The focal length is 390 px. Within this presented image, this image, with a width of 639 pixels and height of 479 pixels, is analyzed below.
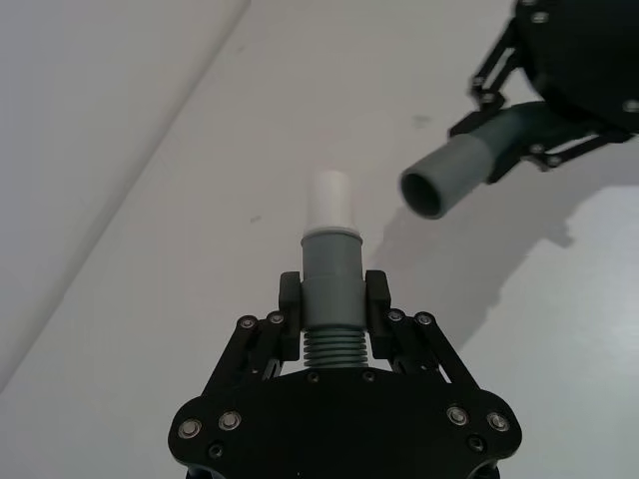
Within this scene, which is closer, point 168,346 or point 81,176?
point 168,346

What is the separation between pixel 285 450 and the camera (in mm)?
89

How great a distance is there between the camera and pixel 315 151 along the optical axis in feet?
1.303

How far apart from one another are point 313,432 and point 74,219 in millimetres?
381

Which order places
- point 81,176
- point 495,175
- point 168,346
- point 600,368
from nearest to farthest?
point 495,175 → point 600,368 → point 168,346 → point 81,176

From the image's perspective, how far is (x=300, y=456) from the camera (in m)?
0.087

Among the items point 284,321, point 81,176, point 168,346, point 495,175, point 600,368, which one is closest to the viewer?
point 284,321

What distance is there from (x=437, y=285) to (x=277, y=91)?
0.298 meters

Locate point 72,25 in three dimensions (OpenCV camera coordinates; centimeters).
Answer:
(-22.2, -19.4, 35.0)

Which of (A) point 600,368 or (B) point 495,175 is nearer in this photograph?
(B) point 495,175

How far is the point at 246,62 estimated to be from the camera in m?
0.503

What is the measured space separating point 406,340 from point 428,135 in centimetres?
28.1

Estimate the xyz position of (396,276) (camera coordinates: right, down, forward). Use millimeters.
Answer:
(62, 29, 310)

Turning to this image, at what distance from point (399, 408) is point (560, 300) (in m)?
0.237

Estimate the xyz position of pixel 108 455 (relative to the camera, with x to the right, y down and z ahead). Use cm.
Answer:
(-14.9, 15.3, 27.6)

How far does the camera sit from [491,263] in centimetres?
30.0

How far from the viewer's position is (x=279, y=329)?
0.465 ft

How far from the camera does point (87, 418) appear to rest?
0.292m

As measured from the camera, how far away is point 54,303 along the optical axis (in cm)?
34.8

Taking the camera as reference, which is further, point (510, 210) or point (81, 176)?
point (81, 176)

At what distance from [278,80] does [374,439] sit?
0.452 meters

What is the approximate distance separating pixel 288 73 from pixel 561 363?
0.407 metres

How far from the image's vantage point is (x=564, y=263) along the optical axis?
28.9cm
